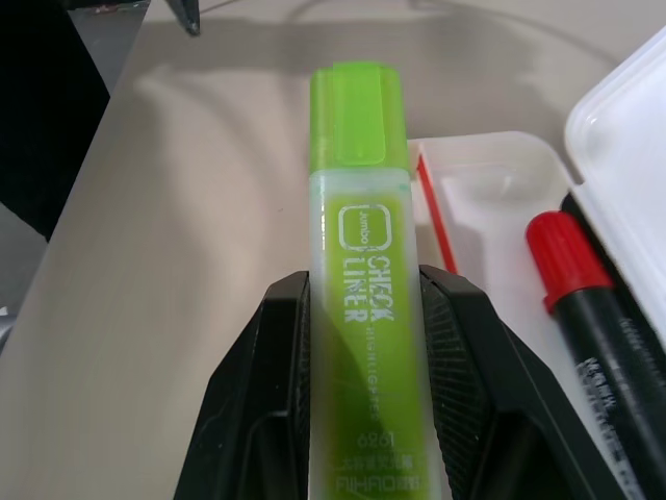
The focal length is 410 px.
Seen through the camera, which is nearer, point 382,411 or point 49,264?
point 382,411

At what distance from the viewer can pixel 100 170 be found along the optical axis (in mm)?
194

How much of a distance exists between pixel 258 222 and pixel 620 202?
12.9 centimetres

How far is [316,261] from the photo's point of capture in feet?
0.297

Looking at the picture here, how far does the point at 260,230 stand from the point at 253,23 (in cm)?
17.7

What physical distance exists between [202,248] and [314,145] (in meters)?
0.080

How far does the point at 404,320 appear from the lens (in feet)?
0.274

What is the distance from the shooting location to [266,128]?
0.678 feet

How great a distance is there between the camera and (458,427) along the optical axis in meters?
0.067

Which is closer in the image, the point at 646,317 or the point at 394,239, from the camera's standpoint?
the point at 394,239

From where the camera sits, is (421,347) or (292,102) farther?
(292,102)

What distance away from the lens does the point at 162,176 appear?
19.1 cm

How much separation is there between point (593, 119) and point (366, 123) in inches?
3.82

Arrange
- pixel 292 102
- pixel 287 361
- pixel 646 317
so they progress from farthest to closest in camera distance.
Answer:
pixel 292 102
pixel 646 317
pixel 287 361

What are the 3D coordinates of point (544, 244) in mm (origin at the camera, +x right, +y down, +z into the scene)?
(74, -2, 138)

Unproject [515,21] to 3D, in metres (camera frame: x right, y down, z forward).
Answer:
(0.116, -0.142, 0.250)

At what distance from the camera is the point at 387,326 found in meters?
0.083

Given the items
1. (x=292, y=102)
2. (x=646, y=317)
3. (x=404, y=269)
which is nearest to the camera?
(x=404, y=269)

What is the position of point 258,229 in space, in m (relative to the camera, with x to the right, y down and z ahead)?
(-0.028, -0.009, 0.167)

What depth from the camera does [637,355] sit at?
11.3 cm

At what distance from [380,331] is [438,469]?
27 millimetres

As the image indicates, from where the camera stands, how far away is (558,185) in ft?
0.519

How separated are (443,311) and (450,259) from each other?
0.072 metres
